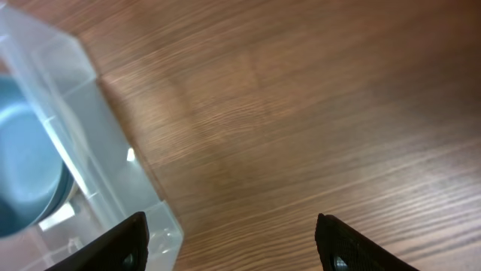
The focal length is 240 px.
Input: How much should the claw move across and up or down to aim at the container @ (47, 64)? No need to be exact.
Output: Left by 20 cm; up by 3 cm
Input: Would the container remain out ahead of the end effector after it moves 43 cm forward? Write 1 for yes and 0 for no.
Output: 0
